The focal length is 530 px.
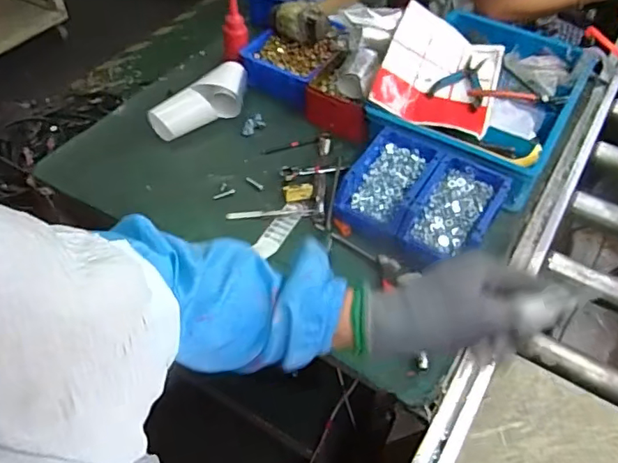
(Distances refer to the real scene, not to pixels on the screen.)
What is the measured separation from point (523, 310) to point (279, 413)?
76.4cm

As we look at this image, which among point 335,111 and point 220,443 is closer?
point 335,111

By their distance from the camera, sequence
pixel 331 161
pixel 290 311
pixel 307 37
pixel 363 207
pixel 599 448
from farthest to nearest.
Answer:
pixel 307 37, pixel 331 161, pixel 363 207, pixel 599 448, pixel 290 311

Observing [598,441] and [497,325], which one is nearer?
[497,325]

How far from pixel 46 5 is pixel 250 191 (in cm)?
223.9

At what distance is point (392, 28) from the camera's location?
95.9 cm

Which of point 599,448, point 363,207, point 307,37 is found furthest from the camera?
point 307,37

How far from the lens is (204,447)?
106.4cm

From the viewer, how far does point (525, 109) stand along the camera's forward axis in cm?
89.4

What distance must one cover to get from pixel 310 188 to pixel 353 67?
0.25m

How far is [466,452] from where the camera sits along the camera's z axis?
2.009ft

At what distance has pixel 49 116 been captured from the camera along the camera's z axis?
1.38 m

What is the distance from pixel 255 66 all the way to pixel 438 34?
339mm

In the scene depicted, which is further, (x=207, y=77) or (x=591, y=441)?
(x=207, y=77)

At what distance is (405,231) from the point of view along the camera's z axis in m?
0.74

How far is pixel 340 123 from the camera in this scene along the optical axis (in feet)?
2.98

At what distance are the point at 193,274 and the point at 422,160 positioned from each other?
0.53m

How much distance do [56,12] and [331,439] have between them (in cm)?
240.5

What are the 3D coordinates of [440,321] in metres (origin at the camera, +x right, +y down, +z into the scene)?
(0.094, 0.064, 0.380)

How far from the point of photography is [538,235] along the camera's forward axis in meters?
0.83

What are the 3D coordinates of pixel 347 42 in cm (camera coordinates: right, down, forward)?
(6.9, -33.8, 95.4)

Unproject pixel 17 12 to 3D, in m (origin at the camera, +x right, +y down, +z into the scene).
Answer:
(-1.353, -1.016, 2.475)

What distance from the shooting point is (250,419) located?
1.06m
